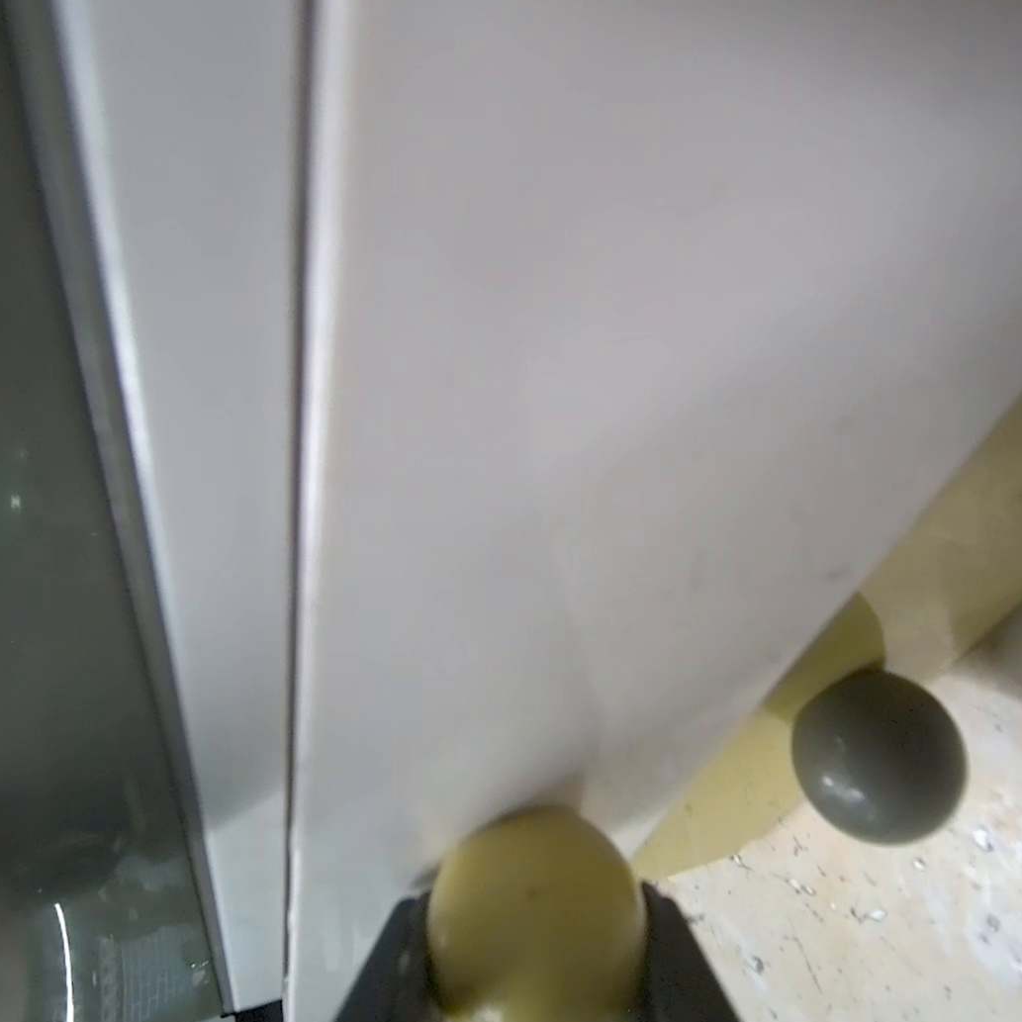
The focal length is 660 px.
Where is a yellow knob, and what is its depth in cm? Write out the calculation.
Location: (534, 942)
Endpoints: (431, 966), (646, 921)
Size in pixels = √((646 − 431)² + (966 − 921)²) = 220 px
Physical size ≈ 2.6 cm
Depth = focal length × physical size / size in pixels = 660 × 2.6 / 220 = 7.8 cm
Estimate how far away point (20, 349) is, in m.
0.04
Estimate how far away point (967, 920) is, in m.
0.14
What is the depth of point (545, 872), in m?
0.08
